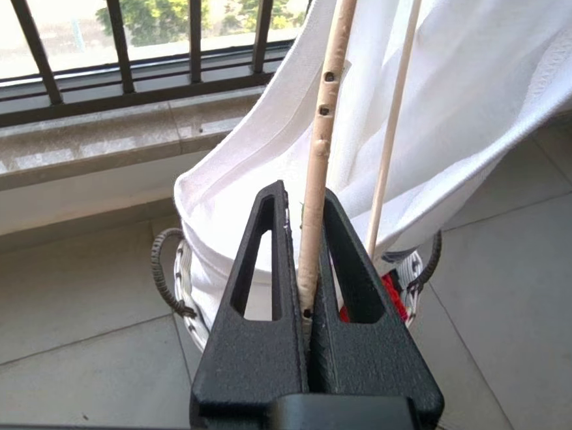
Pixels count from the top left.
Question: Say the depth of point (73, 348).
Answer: 85 centimeters

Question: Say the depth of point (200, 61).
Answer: 80 centimeters

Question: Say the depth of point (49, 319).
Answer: 87 centimeters

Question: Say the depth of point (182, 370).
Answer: 87 centimeters

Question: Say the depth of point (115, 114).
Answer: 83 centimeters

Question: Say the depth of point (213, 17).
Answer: 79 centimeters

